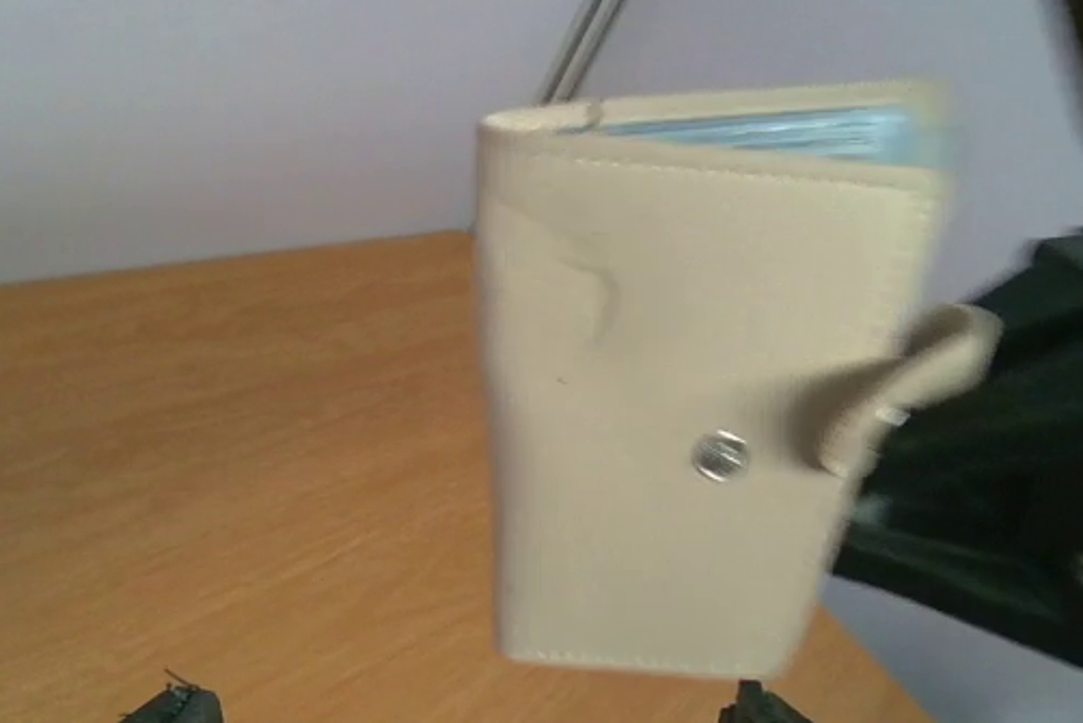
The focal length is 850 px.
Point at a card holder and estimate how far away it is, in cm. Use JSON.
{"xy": [702, 260], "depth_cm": 14.1}
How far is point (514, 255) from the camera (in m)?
0.15
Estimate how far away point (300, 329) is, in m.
0.73
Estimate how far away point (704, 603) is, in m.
0.17
